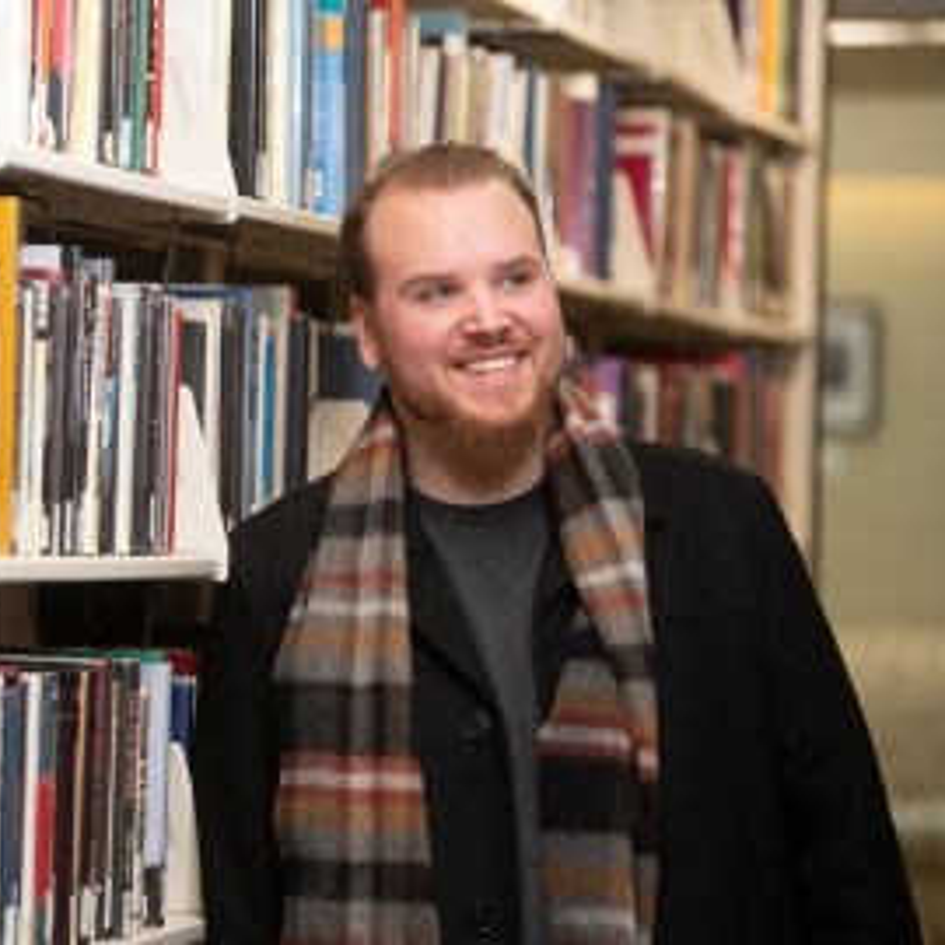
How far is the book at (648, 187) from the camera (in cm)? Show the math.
Opposite edges: (654, 108), (654, 264)
Physical span ≈ 26.7 cm
Span in the image = 264 − 108 = 156 px
Focal length ≈ 2260 px
Depth = focal length × physical span / span in the image = 2260 × 26.7 / 156 = 386.8 cm
